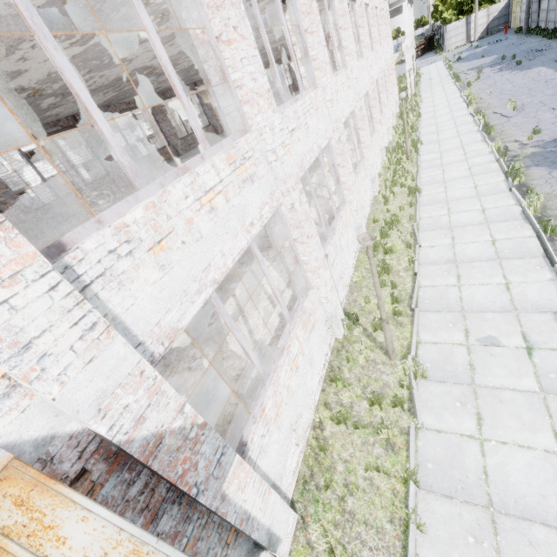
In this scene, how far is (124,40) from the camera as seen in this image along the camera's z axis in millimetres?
6465

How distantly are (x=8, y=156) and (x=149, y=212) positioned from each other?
3299 cm

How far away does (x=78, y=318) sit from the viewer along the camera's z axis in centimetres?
206

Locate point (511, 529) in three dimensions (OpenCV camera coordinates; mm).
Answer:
(3207, 3458, 3836)

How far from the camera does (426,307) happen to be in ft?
23.9

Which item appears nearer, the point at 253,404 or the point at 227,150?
the point at 227,150

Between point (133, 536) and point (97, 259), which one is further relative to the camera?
point (97, 259)

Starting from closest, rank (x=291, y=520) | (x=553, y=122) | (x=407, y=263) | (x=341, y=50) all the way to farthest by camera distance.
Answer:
1. (x=291, y=520)
2. (x=407, y=263)
3. (x=341, y=50)
4. (x=553, y=122)

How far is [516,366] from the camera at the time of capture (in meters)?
5.40

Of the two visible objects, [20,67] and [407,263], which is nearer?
[20,67]

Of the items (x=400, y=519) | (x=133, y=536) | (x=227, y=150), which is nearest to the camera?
(x=133, y=536)

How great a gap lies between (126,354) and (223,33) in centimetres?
453

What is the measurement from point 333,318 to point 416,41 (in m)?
76.9

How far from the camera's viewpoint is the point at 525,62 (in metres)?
23.3

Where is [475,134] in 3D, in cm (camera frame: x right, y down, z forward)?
(1078, -787, 1523)

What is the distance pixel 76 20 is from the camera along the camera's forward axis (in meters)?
4.73

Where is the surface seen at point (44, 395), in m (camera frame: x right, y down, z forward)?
(-1.57, 0.79, 1.88)

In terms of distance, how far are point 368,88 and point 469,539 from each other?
1688cm

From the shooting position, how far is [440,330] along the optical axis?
21.7 feet

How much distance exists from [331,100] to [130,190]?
827 centimetres

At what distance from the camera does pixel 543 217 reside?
8.36 meters

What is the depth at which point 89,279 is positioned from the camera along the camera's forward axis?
7.62 feet

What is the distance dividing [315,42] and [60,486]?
31.3 ft
